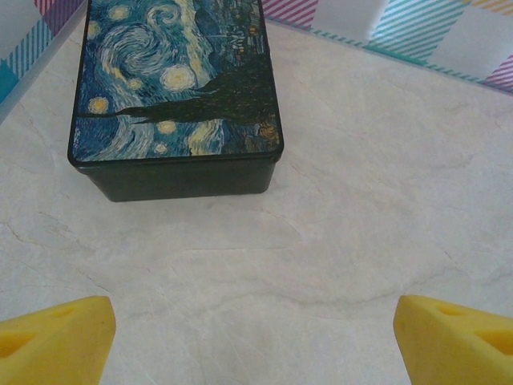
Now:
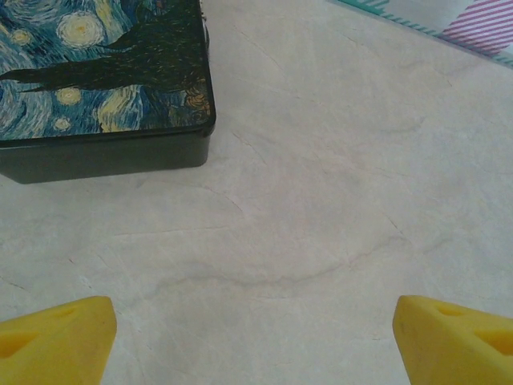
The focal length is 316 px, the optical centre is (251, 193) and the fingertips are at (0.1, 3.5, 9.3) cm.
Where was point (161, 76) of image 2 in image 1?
[239, 112]
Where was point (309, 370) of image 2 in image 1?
out of view
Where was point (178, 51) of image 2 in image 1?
[253, 93]
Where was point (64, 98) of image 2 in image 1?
[163, 128]
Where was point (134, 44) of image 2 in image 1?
[218, 88]
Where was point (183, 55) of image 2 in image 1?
[257, 96]
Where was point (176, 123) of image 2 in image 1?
[251, 150]
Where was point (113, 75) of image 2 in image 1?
[201, 111]
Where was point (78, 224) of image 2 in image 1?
[156, 238]
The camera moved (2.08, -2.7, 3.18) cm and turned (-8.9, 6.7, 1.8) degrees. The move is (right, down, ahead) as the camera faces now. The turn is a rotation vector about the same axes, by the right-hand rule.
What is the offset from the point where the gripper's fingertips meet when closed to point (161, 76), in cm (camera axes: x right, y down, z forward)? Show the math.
Match in image 1: (239, 112)
Lens distortion: small
Corrected for the turn = (239, 112) rotated by (8.9, -6.7, -1.8) degrees = (196, 57)
Shift in x = 196 - 161 = 35 px
Pixels from centre = 196 - 251 = -55 px
Depth = (focal length * move right - pixels from centre * move ahead) / shift = (316 * 2.08 - (-55) * 3.18) / 35 = (657.28 - (-174.9)) / 35 = 832.18 / 35 = 23.8 cm
Right of the camera ~ -6.9 cm
Down from the camera ~ -8.9 cm
Offset = (right, down, depth) - fingertips = (-6.9, -8.9, 23.8) - (0.1, 3.5, 9.3) = (-7.0, -12.4, 14.5) cm
Between the fingers? no
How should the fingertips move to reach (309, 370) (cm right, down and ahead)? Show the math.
Match in image 1: out of view, so can't triangulate
Depth by eye ~ 28.1 cm
Right of the camera ~ 5.2 cm
Down from the camera ~ 15.9 cm
Offset = (right, down, depth) - fingertips = (5.2, 15.9, 28.1) - (0.1, 3.5, 9.3) = (5.1, 12.4, 18.8) cm
Between the fingers? no
